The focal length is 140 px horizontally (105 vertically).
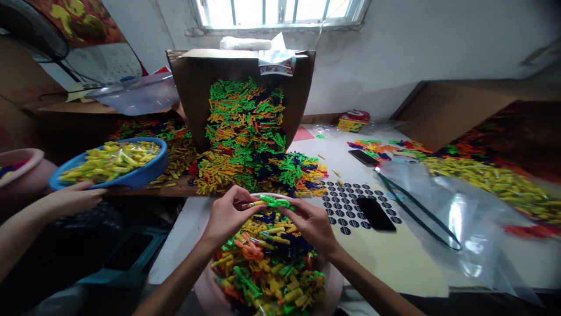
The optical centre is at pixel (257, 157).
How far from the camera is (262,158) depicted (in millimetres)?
702

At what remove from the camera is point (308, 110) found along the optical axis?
43.83 inches

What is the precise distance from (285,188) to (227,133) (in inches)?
19.38

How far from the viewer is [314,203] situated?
57.0cm

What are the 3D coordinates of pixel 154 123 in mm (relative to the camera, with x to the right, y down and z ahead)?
(-661, -288, 888)

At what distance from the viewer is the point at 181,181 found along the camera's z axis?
0.666 metres

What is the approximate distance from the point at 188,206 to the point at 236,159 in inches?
12.88

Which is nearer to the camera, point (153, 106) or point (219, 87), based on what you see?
point (153, 106)

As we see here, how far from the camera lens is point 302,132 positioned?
3.522ft

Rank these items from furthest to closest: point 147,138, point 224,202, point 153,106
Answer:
point 153,106, point 147,138, point 224,202

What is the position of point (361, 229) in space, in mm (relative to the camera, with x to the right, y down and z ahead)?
(362, 336, 479)

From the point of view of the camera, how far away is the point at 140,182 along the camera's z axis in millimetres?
401

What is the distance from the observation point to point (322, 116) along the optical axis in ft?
3.761

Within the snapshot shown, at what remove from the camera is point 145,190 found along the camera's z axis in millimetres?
624

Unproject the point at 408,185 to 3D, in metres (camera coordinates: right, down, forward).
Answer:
(0.668, 0.167, 0.610)

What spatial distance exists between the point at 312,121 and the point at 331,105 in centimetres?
19.5

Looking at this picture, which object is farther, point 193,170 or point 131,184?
point 193,170

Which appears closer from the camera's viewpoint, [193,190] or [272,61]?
[272,61]

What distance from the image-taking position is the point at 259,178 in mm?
614

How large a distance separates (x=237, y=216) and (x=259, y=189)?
0.365 m

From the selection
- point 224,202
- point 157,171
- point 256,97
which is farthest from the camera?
point 256,97

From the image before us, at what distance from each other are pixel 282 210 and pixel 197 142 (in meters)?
0.642

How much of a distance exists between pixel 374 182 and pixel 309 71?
685mm
